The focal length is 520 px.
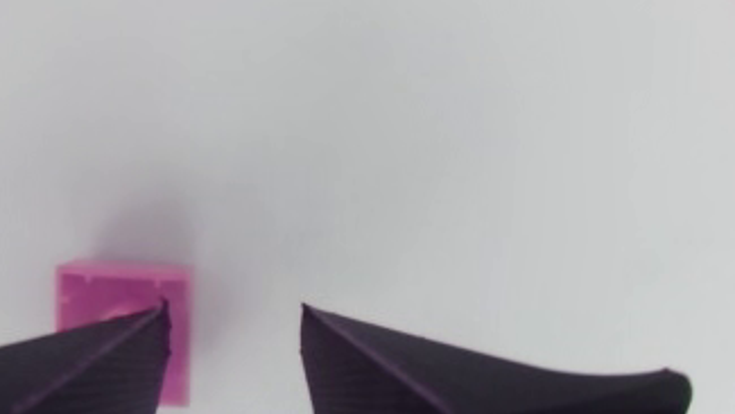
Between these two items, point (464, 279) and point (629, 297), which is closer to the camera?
point (464, 279)

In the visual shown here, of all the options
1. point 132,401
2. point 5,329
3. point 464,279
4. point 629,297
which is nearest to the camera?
point 132,401

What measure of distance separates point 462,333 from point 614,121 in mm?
89

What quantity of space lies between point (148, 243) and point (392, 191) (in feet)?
0.221

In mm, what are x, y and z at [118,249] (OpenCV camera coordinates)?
(-64, 12, 122)

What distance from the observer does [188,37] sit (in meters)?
0.125

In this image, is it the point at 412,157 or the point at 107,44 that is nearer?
the point at 107,44

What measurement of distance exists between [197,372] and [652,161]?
0.559 ft

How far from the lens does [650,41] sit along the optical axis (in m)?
0.171

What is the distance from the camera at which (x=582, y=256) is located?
0.163 m

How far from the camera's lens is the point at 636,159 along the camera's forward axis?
0.170 m

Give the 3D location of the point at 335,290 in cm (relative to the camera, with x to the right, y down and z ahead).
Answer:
(-0.8, 2.3, 13.9)

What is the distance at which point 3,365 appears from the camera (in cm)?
4.8

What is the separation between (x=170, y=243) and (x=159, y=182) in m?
0.016

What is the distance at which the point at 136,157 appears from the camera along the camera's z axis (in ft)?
0.402

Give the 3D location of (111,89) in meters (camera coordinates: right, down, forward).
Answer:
(-0.066, -0.031, 0.120)

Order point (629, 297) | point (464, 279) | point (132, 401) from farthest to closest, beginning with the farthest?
point (629, 297) > point (464, 279) > point (132, 401)

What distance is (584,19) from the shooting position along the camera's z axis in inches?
6.33

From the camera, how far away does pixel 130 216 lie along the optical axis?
0.403 ft

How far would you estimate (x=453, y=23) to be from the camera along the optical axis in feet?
0.479

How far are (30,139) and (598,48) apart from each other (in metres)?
0.182

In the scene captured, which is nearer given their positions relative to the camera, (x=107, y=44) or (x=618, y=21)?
(x=107, y=44)

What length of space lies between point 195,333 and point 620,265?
0.471 ft
